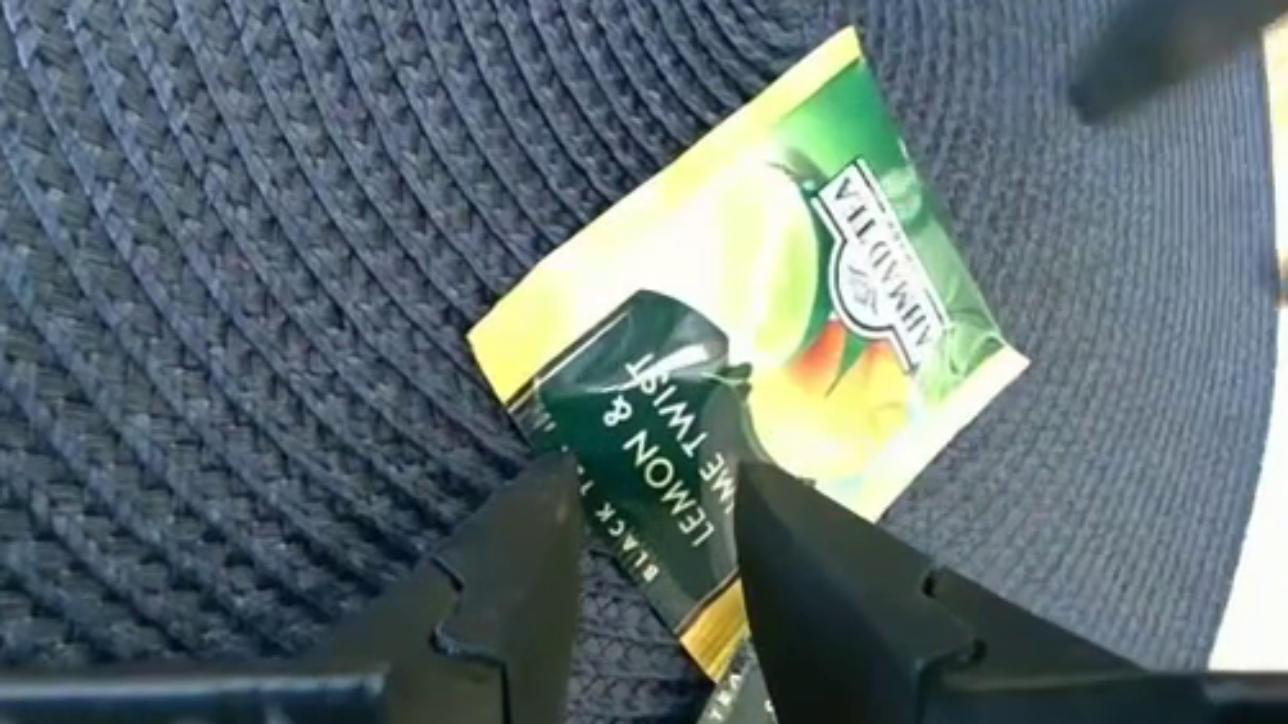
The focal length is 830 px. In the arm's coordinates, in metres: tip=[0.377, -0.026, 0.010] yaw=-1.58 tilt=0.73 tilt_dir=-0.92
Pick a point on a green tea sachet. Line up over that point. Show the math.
Green tea sachet: pixel (753, 342)
Going straight down, the gripper lands at: (661, 494)
Error right in the image ≈ 0.012 m
Error up in the image ≈ 0.020 m
Image right, in the arm's axes = (cos(yaw), sin(yaw)) = (cos(-1.58), sin(-1.58)) = (-0.009, -1.000)
Image up, in the arm's axes = (-sin(yaw), cos(yaw)) = (1.000, -0.009)
Move = error right · image right + error up · image up = 0.012 · (-0.009, -1.000) + 0.020 · (1.000, -0.009) = (0.020, -0.012) m
Target = tip + move = (0.377, -0.026) + (0.020, -0.012) = (0.397, -0.038) m
Distance to move = √(0.020² + (-0.012)²) = 0.023 m
Lined up already (within 0.02 m)? 0.023 ≥ 0.02, so no
